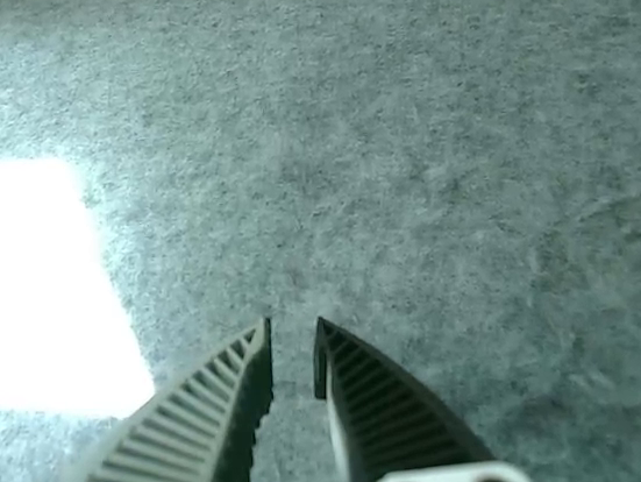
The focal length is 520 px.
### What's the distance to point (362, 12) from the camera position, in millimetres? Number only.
259

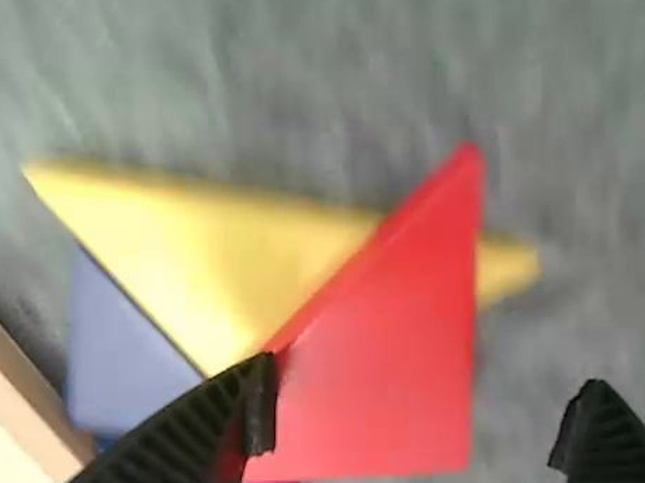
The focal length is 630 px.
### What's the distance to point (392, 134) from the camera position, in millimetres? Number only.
120

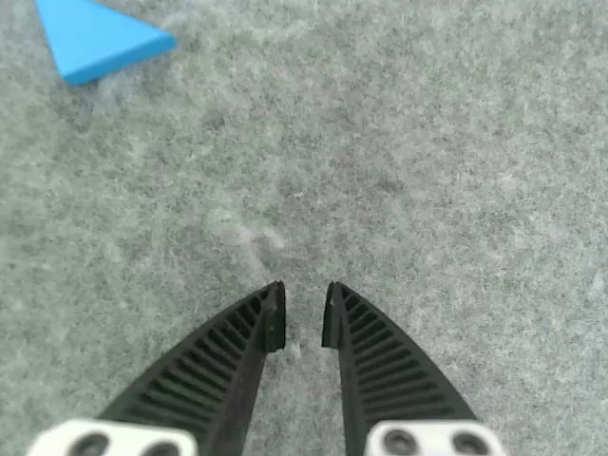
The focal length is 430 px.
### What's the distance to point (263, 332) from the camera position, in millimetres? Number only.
117

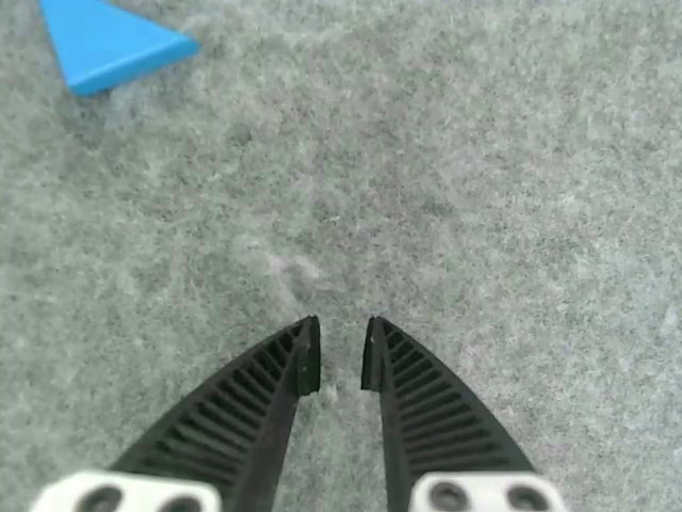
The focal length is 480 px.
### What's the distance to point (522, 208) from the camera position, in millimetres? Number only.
170

